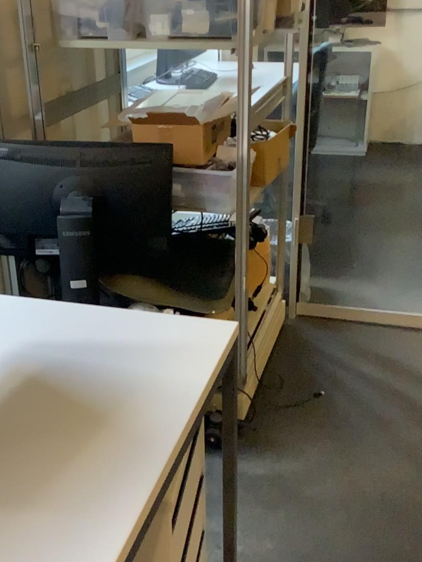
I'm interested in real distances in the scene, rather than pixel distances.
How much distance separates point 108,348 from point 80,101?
154cm

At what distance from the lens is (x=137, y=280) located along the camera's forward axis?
243 cm

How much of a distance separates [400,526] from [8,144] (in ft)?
5.12

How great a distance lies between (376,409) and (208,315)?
2.41ft

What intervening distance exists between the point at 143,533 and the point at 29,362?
1.28 ft

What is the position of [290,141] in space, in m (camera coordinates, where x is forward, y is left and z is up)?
(2.94, -0.31, 0.54)

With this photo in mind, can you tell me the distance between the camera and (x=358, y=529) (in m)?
2.08

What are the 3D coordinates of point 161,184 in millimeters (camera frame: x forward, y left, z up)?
(2299, 149, 295)

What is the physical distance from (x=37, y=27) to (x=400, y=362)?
1.76 m

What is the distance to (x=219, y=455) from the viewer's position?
1.73 m

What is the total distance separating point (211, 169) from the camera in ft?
7.89

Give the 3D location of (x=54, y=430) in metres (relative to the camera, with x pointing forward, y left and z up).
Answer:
(1.26, 0.26, -0.25)

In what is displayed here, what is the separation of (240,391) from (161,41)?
1127 mm

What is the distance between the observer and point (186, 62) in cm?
274

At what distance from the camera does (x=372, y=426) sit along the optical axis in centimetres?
252

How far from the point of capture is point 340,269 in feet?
12.2

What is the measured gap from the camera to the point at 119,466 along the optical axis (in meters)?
1.17

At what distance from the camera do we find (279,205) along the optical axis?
3099mm
